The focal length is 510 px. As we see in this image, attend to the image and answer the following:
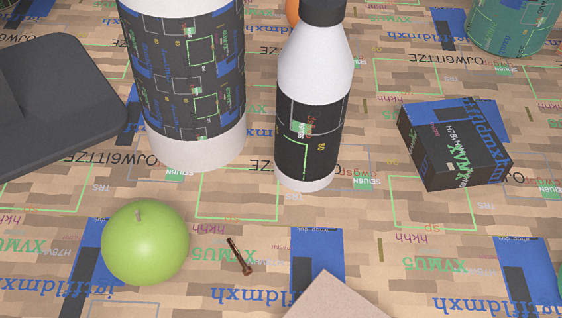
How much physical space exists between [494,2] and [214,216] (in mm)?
356

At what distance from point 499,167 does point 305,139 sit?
0.170m

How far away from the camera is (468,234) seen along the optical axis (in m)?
0.411

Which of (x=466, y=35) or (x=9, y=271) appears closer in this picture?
(x=9, y=271)

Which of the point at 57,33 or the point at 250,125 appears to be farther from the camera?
the point at 57,33

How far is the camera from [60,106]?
47.4cm

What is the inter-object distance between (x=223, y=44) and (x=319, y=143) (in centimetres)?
10.1

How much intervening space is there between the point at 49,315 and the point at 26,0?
0.404 meters

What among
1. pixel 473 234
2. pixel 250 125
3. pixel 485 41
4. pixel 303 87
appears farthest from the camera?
pixel 485 41

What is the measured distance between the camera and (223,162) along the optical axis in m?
0.444

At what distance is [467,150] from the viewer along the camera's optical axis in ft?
1.420

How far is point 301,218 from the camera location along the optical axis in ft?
1.362

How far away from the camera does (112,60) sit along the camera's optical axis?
1.751 feet

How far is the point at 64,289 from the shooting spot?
0.368m

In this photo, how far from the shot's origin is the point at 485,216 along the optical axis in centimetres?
42.2

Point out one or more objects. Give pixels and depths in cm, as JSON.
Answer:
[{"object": "bolt", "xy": [245, 267], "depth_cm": 37.6}, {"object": "box", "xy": [452, 144], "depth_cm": 43.6}, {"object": "bottle", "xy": [312, 97], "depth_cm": 35.0}]

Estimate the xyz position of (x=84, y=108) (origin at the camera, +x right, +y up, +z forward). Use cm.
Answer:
(-18.0, 4.6, 47.3)

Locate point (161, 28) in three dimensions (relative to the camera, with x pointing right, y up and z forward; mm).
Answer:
(-77, 84, 330)
